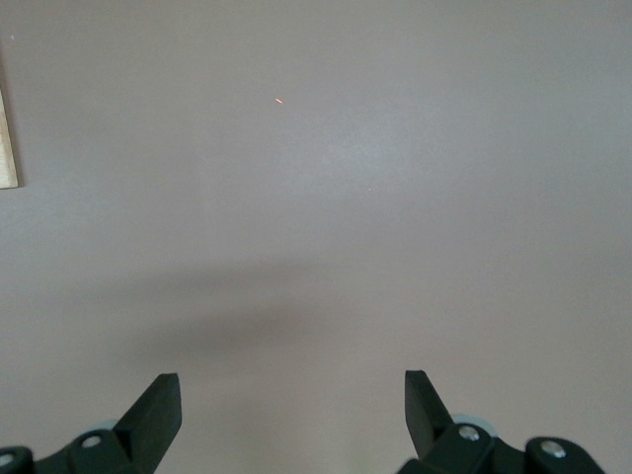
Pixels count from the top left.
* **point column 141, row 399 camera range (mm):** 130
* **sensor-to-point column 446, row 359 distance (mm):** 631
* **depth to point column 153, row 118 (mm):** 580
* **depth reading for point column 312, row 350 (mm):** 623
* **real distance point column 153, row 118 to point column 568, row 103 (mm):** 646
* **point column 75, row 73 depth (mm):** 569
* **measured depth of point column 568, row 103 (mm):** 596
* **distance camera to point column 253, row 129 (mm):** 586
